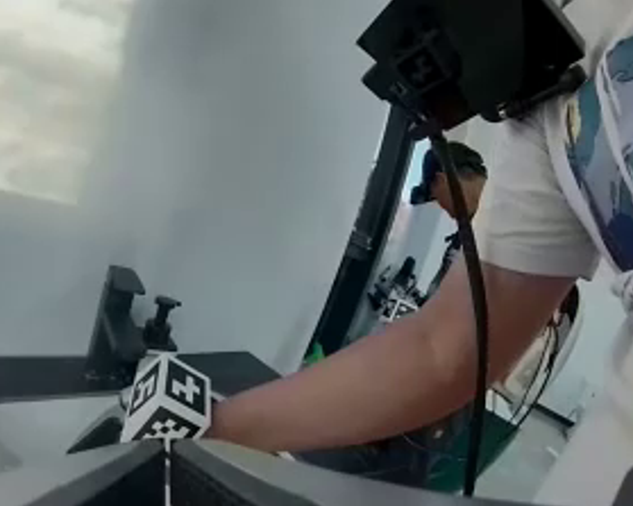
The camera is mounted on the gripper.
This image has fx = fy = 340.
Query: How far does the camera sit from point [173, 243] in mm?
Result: 564 millimetres.
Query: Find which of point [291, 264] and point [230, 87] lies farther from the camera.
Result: Point [291, 264].
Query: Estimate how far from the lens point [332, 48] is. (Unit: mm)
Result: 772 millimetres.
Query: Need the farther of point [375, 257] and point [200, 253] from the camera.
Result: Point [375, 257].
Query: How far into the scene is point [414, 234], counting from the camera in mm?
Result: 2111 millimetres.
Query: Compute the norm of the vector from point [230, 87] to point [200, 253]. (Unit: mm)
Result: 309 millimetres.
